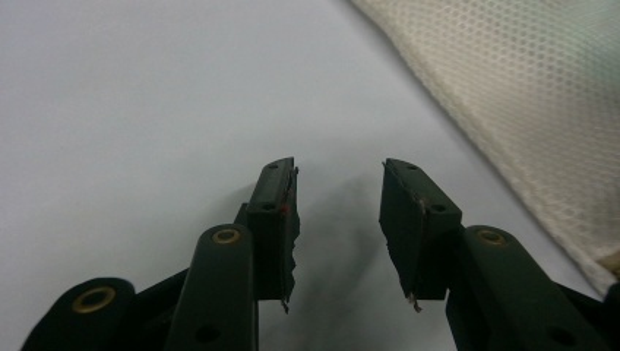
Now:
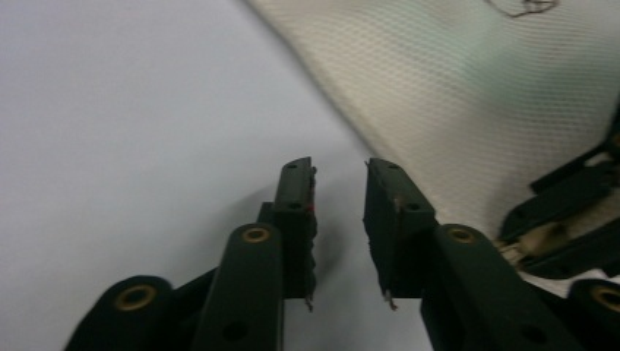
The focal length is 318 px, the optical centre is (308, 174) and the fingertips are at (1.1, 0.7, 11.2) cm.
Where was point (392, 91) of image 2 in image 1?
[496, 77]
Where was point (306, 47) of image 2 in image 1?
[399, 30]
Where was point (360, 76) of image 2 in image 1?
[459, 61]
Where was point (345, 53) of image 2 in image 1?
[443, 36]
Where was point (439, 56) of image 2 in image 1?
[550, 39]
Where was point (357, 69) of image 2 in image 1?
[456, 53]
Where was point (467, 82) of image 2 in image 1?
[583, 69]
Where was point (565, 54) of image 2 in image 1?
out of view
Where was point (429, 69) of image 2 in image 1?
[538, 54]
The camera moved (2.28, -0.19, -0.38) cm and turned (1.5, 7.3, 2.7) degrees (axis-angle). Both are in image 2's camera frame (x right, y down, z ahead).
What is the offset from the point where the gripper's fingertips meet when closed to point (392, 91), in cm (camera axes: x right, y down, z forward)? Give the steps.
Same point in image 1: (496, 77)
Lens distortion: small
With the camera's turn undone = (496, 77) rotated by (-1.5, -7.3, -2.7) degrees = (440, 85)
Disparity in x = 440 − 392 = 48 px
Pixels from centre = 440 − 308 = 132 px
Depth = (focal length × move right − pixels from centre × move ahead) ÷ disparity = (318 × 2.28 − 132 × (-0.38)) ÷ 48 = (725.04 − (-50.16)) ÷ 48 = 775.2 ÷ 48 = 16.2 cm
Right of the camera = (x − centre x) × depth ÷ focal length = (392 − 308) × 16.2 ÷ 318 = 4.3 cm
Down from the camera = (y − centre y) × depth ÷ focal length = (91 − 174) × 16.2 ÷ 318 = -4.2 cm
From the fingertips = (right, down, depth) − fingertips = (4.3, -4.2, 16.2) − (1.1, 0.7, 11.2) = (3.2, -4.9, 5.0) cm
Between the fingers? no
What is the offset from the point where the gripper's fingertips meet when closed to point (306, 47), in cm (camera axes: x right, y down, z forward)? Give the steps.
Same point in image 1: (399, 30)
Lens distortion: small
With the camera's turn undone = (399, 30) rotated by (-1.5, -7.3, -2.7) degrees = (349, 40)
Disparity in x = 349 − 306 = 43 px
Pixels from centre = 349 − 308 = 41 px
Depth = (focal length × move right − pixels from centre × move ahead) ÷ disparity = (318 × 2.28 − 41 × (-0.38)) ÷ 43 = (725.04 − (-15.58)) ÷ 43 = 740.62 ÷ 43 = 17.2 cm
Right of the camera = (x − centre x) × depth ÷ focal length = (306 − 308) × 17.2 ÷ 318 = -0.1 cm
Down from the camera = (y − centre y) × depth ÷ focal length = (47 − 174) × 17.2 ÷ 318 = -6.9 cm
From the fingertips = (right, down, depth) − fingertips = (-0.1, -6.9, 17.2) − (1.1, 0.7, 11.2) = (-1.2, -7.6, 6.0) cm
Between the fingers? no
